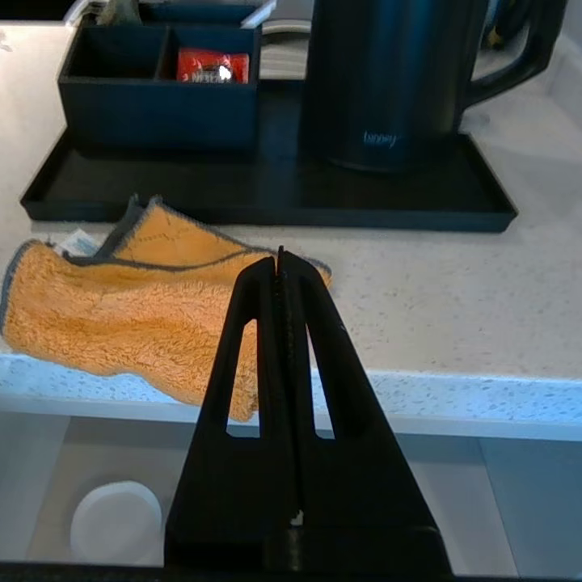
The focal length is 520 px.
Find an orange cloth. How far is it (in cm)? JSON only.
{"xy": [120, 314], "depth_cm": 27.7}
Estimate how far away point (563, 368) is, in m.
0.293
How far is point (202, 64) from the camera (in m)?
0.463
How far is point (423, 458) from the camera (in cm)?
66.9
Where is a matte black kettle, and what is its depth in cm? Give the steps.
Position in the image: (385, 80)
Edges: (304, 86), (516, 86)
Size in pixels = 516 - 304 = 212 px
Physical size ≈ 17.0 cm
Distance = focal length * physical size / size in pixels = 520 * 17.0 / 212 = 41.7 cm
